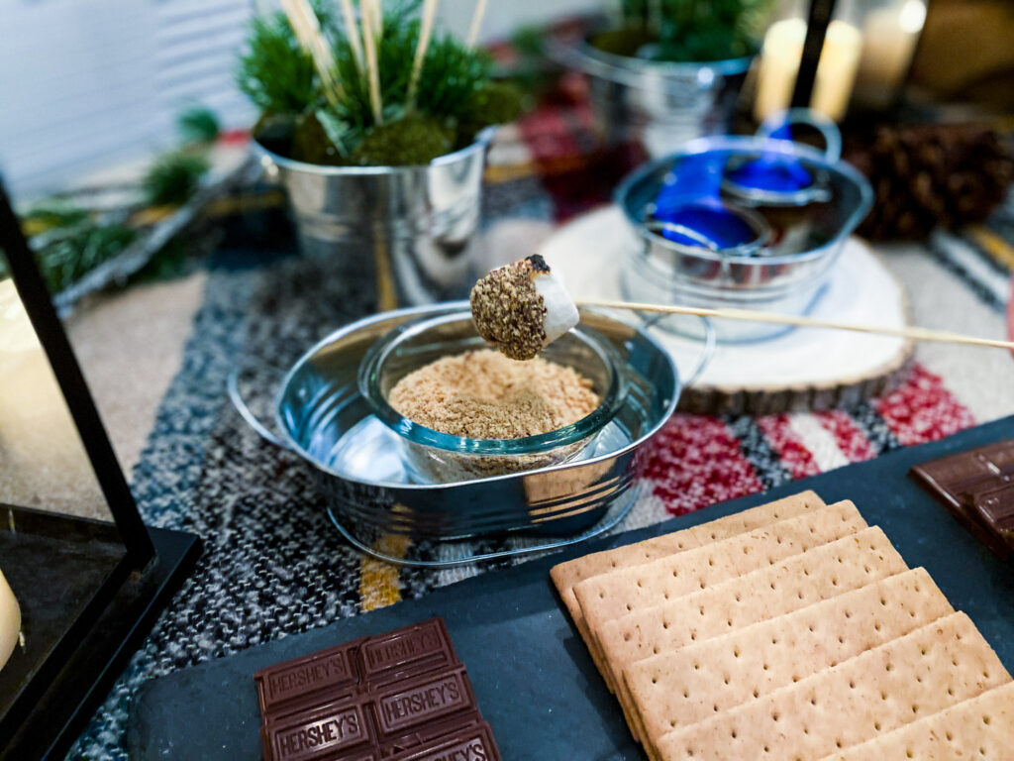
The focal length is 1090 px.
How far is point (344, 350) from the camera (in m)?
0.508
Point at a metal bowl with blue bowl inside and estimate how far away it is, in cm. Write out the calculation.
Location: (740, 227)
Edges: (626, 258), (871, 197)
Apparent size = √((871 - 626)² + (258 - 197)²) = 252 px
True size ≈ 13.8 cm
Distance = focal length × true size / apparent size = 1090 × 13.8 / 252 = 59.7 cm
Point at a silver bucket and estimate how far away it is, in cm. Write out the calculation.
Location: (390, 221)
Edges: (266, 176), (471, 238)
Apparent size = √((471 - 266)² + (238 - 176)²) = 214 px
True size ≈ 11.0 cm
Distance = focal length × true size / apparent size = 1090 × 11.0 / 214 = 56.0 cm
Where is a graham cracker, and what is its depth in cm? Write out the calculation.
Location: (778, 650)
Edges: (633, 706), (940, 593)
Apparent size = √((940 - 633)² + (706 - 593)²) = 327 px
True size ≈ 12.3 cm
Distance = focal length × true size / apparent size = 1090 × 12.3 / 327 = 41.0 cm
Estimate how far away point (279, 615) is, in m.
0.450
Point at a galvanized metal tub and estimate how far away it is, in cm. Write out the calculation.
Location: (473, 503)
Edges: (246, 418), (641, 455)
Apparent size = √((641 - 246)² + (455 - 418)²) = 397 px
True size ≈ 17.3 cm
Distance = focal length × true size / apparent size = 1090 × 17.3 / 397 = 47.5 cm
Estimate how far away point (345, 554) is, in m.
0.475
